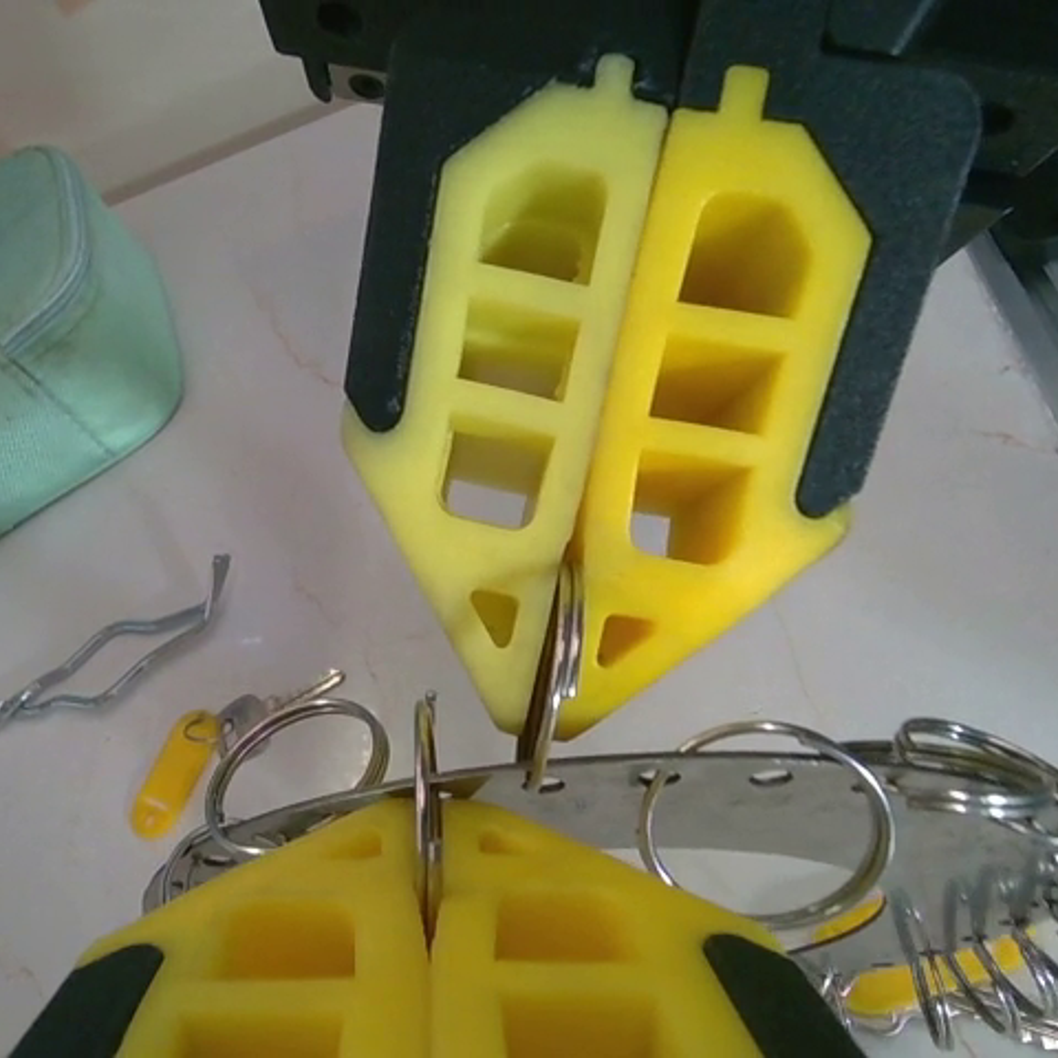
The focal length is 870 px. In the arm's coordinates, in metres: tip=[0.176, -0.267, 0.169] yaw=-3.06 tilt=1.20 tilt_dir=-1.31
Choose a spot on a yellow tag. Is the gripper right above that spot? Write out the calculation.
Yellow tag: pixel (186, 750)
Going straight down, the gripper lands: below the image
Error right in the image ≈ -0.165 m
Error up in the image ≈ 0.112 m
Image right, in the arm's axes = (cos(yaw), sin(yaw)) = (cos(-3.06), sin(-3.06)) = (-0.997, -0.082)
Image up, in the arm's axes = (-sin(yaw), cos(yaw)) = (0.082, -0.997)
Move = error right * image right + error up * image up = -0.165 * (-0.997, -0.082) + 0.112 * (0.082, -0.997) = (0.174, -0.098) m
Target = tip + move = (0.176, -0.267) + (0.174, -0.098) = (0.350, -0.365) m
Length of the move = sqrt(0.174^2 + (-0.098)^2) = 0.200 m
Lined up (within 0.02 m)? 0.200 >= 0.02, so no
